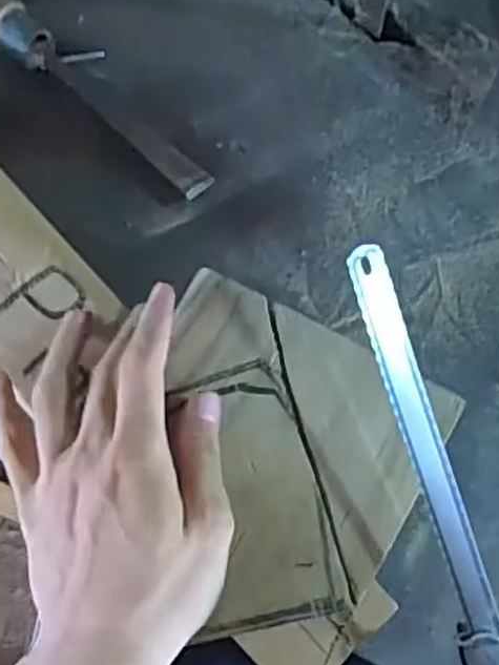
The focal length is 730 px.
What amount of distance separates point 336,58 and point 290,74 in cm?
2.9

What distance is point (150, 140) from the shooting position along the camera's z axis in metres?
0.441

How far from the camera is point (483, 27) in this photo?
473mm

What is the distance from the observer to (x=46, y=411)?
0.336m

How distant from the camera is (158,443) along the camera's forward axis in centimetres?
31.1

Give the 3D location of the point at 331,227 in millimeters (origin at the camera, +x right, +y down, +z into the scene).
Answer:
(48, -57, 438)

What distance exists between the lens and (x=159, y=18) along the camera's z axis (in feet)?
1.544

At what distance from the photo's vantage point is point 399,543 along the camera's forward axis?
1.282ft

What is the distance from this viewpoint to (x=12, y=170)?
43.2cm

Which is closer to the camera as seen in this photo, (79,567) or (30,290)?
(79,567)

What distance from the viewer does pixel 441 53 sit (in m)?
0.469

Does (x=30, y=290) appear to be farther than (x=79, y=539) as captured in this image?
Yes

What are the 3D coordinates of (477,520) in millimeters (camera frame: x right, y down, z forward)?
(129, 106, 394)

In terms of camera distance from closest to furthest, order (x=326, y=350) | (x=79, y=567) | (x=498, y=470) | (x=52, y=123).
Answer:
(x=79, y=567)
(x=326, y=350)
(x=498, y=470)
(x=52, y=123)

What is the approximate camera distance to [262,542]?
33.4 cm

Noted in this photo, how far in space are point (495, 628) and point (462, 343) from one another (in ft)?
0.578

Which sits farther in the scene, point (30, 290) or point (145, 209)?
point (145, 209)

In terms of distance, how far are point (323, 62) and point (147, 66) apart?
98mm

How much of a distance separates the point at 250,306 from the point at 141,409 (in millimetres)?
81

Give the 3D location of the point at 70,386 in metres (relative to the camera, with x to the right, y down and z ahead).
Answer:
(-0.079, 0.026, 0.345)

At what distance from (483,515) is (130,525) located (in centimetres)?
20.9

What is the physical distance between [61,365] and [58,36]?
0.204 m

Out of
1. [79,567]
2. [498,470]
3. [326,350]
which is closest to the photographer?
[79,567]
